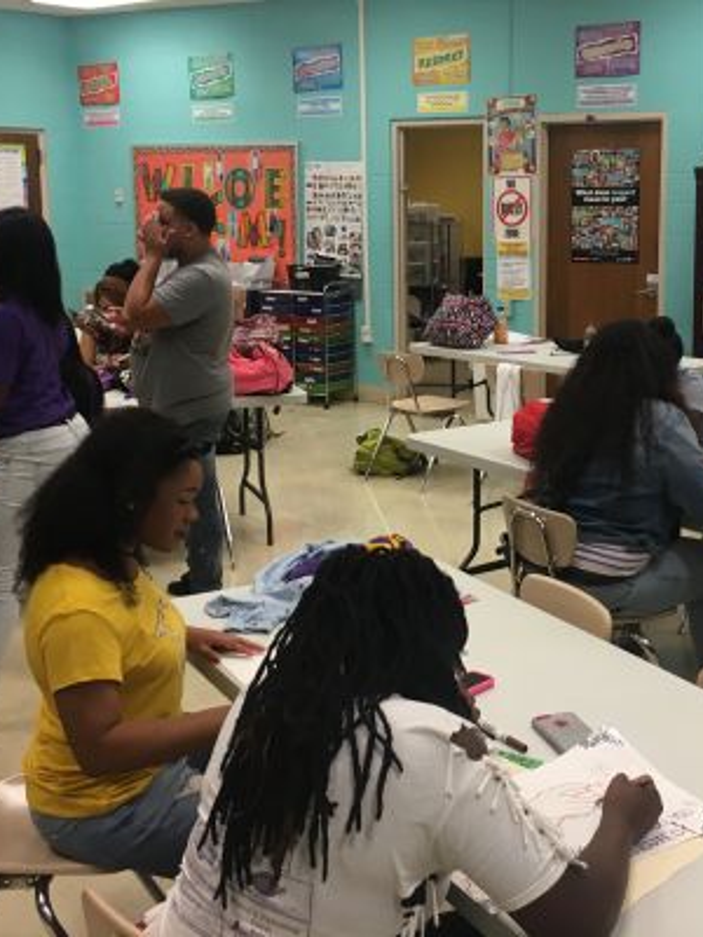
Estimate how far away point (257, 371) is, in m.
5.824
